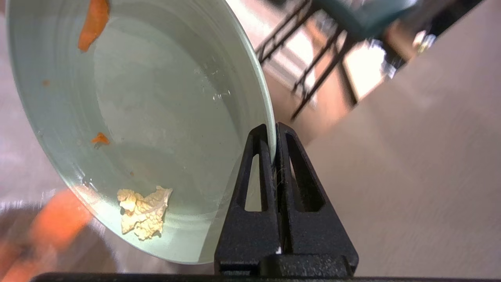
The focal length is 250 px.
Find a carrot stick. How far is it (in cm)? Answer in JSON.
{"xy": [93, 23], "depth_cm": 16.5}
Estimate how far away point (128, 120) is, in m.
0.196
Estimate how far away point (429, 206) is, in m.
0.364
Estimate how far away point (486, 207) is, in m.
0.302
